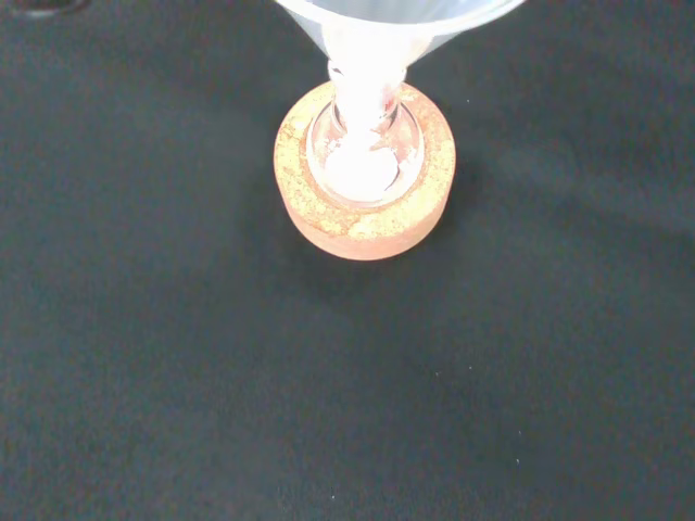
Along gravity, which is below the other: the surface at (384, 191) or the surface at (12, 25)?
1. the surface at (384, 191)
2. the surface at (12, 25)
2.
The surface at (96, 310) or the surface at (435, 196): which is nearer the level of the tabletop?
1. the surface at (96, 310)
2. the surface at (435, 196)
1.
